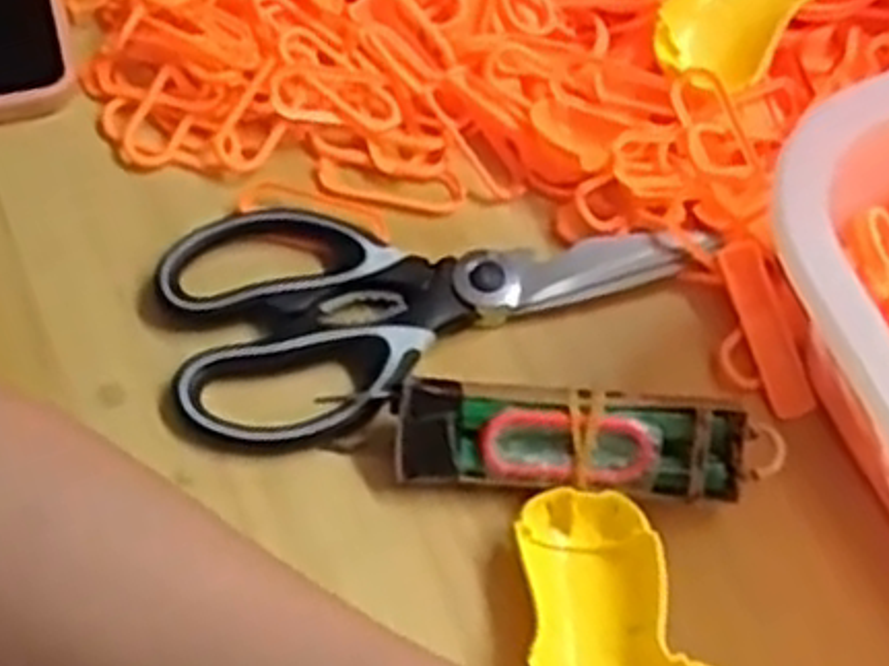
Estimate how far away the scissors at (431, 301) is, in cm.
46.4
